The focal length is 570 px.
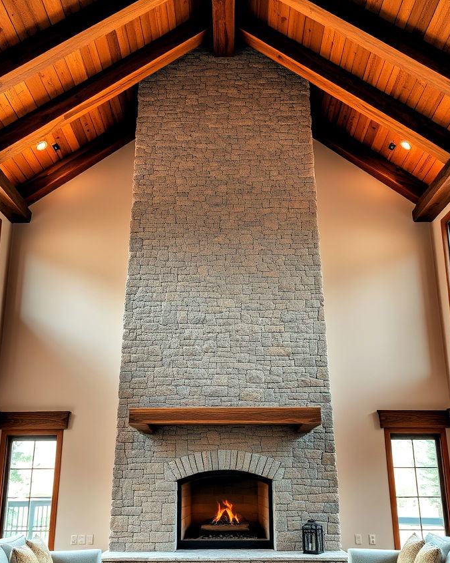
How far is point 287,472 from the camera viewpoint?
6.44 metres

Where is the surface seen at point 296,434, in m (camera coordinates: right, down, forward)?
(0.82, 1.76, 6.54)

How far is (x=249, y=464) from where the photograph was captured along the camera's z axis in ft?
21.2

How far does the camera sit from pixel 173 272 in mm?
7050

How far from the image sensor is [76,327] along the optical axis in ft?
24.1

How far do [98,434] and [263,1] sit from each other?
222 inches

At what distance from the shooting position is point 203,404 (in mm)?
6539

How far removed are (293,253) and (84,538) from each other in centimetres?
423

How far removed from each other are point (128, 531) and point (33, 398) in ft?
6.72

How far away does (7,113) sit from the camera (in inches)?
251

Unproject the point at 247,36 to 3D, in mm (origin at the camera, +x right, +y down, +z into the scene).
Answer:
(305, -3257, 7557)

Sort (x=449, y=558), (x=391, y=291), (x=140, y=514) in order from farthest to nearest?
(x=391, y=291), (x=140, y=514), (x=449, y=558)

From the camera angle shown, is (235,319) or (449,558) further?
(235,319)

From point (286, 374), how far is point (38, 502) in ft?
11.0

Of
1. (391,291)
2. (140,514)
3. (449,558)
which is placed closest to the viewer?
(449,558)

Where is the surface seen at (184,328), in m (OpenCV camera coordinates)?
(-0.49, 0.56, 6.83)

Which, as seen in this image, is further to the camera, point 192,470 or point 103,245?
point 103,245

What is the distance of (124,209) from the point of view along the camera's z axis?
25.9 ft

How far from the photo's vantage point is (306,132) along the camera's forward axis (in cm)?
765

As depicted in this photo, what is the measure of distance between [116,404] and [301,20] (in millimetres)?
5146

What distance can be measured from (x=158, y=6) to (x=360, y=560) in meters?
6.17

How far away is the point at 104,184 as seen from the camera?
315 inches
